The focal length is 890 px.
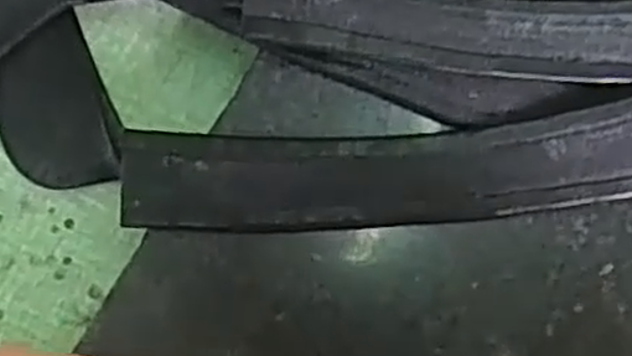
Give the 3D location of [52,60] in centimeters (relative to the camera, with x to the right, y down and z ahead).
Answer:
(-7.2, -3.2, 24.7)

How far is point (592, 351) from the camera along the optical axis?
0.727 feet

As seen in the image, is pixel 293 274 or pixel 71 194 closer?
pixel 293 274

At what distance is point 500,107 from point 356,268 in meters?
0.055

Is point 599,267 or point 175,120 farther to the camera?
point 175,120

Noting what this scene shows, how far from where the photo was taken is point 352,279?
0.730 feet

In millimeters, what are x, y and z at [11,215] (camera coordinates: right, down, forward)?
(-81, 10, 246)

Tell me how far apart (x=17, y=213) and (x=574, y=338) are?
14.9cm

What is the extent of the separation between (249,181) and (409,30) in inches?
2.18

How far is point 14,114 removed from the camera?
0.805ft

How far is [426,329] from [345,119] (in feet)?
0.184

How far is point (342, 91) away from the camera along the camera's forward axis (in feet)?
0.755

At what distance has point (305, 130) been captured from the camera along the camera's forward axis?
0.749ft

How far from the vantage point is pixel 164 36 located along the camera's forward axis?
256mm

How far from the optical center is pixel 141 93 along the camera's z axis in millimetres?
253

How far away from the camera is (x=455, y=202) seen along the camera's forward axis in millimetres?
225

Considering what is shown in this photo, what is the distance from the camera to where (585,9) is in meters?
0.229

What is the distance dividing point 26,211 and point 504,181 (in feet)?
0.418

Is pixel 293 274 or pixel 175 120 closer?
pixel 293 274

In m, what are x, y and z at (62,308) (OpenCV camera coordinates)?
(-0.067, 0.034, 0.244)

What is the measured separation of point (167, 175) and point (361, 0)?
65 millimetres
